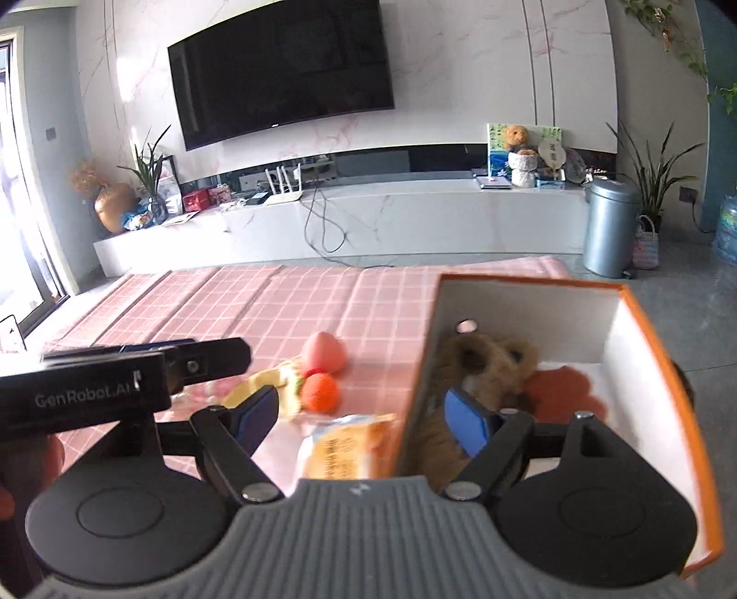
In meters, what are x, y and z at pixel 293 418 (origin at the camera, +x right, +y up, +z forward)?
(-0.079, -0.119, 0.366)

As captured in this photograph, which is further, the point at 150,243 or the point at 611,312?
the point at 150,243

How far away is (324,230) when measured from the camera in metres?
1.65

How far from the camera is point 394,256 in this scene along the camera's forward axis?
1.65 meters

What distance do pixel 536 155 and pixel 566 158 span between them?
7.53 inches

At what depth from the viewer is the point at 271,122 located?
60.29 inches

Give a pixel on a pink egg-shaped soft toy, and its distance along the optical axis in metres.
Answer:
[325,353], 0.400 metres

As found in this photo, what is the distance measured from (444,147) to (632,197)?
0.95m

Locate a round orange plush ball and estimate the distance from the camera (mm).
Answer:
[321,392], 353 mm

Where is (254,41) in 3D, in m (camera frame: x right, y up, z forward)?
(-0.554, 1.359, 1.278)

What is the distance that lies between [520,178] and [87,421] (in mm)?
1724

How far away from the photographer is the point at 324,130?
1615mm

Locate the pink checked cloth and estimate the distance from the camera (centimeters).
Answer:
(286, 300), 59.2 centimeters

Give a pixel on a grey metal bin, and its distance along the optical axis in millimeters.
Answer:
(611, 226), 1151 millimeters

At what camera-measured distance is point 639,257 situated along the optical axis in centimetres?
123.7

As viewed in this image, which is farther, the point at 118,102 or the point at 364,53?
the point at 118,102

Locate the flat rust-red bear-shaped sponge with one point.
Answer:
(564, 390)

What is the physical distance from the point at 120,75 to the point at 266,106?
1.31 meters

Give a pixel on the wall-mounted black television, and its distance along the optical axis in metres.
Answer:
(281, 69), 1.360 metres

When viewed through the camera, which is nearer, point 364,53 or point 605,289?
point 605,289

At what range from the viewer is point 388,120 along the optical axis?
60.51 inches

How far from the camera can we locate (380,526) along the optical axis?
0.05 m

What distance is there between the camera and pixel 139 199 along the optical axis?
2.00m
